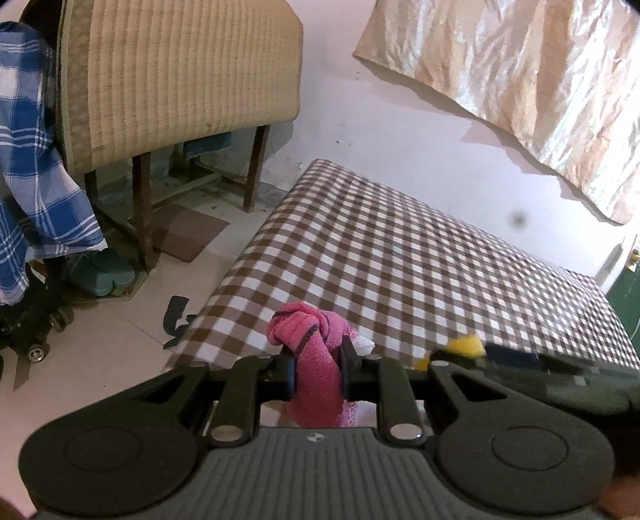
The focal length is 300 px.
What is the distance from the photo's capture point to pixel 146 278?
802mm

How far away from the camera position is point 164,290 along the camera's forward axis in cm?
79.4

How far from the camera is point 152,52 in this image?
16.22 inches

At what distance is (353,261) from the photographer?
0.38 metres

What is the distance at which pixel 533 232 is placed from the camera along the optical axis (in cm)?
100.4

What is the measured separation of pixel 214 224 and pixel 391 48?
89.8 centimetres

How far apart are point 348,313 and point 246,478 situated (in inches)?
10.50

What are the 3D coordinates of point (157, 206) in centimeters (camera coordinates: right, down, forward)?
(-61.1, -20.6, 101.2)

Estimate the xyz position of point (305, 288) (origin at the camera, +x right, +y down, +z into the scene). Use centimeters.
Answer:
(-1.5, 2.9, 31.2)

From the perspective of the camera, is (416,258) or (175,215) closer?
(416,258)

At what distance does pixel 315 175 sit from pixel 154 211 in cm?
79.3

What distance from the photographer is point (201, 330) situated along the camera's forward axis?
23.4cm

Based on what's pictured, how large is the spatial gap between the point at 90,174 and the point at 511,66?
4.846 feet

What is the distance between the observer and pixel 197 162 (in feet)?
4.10

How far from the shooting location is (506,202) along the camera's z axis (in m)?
0.99

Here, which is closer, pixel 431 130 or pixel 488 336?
pixel 488 336

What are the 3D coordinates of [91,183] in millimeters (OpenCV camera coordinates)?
(-776, -269, 789)

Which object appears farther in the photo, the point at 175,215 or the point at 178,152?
the point at 178,152

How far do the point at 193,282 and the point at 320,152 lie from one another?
0.69m

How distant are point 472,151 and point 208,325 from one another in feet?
3.51

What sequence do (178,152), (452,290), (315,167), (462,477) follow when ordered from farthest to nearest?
(178,152), (315,167), (452,290), (462,477)

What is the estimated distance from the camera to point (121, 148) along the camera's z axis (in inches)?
18.12

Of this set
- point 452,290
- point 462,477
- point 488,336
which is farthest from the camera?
point 452,290
